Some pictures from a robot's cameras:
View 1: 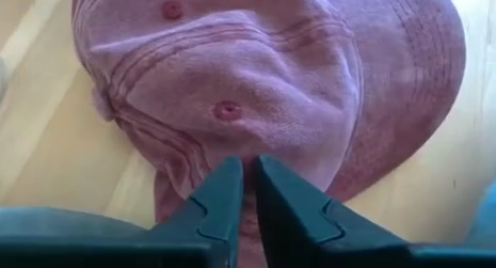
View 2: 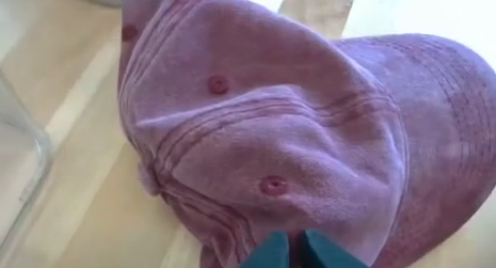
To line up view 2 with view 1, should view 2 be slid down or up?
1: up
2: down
1
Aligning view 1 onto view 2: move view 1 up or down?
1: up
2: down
2
